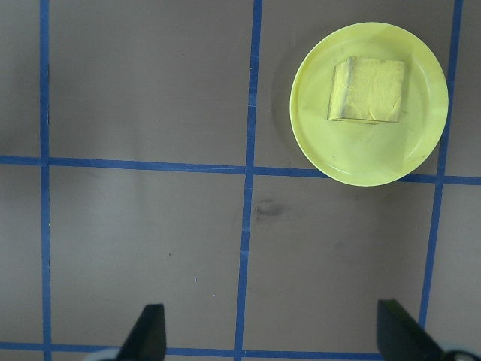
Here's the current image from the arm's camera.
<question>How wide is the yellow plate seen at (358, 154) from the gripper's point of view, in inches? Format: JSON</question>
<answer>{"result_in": 7.2}</answer>
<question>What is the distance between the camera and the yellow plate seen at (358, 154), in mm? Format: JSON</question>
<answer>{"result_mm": 421}</answer>
